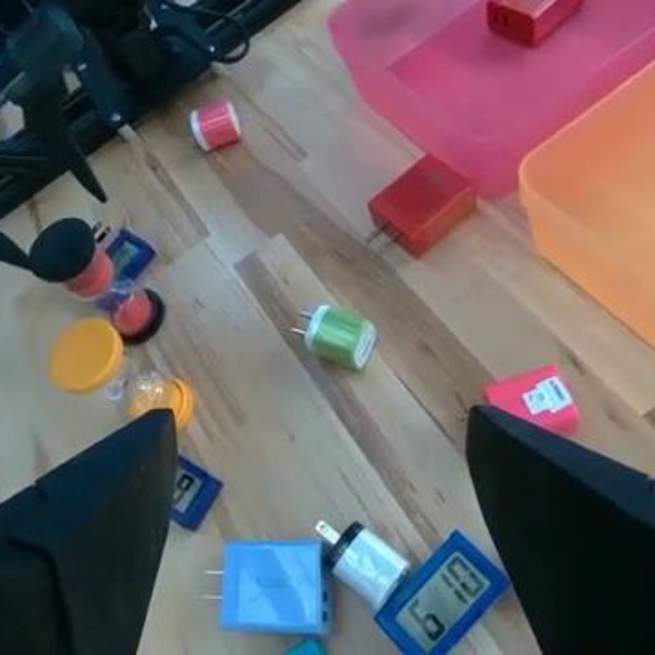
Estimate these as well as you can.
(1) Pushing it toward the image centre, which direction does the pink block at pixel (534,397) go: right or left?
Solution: left
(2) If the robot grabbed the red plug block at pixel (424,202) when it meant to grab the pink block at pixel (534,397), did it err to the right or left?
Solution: left
